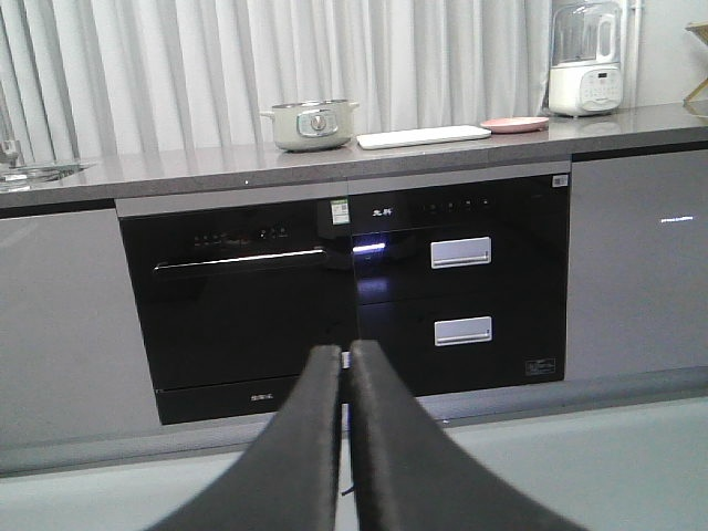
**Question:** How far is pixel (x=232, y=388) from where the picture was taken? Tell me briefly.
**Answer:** Depth: 1.56 m.

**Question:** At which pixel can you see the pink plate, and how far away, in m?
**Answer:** (x=516, y=124), 1.63 m

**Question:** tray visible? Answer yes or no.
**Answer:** Yes.

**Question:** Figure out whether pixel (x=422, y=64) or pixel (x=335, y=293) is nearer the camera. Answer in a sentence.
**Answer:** Pixel (x=335, y=293) is nearer.

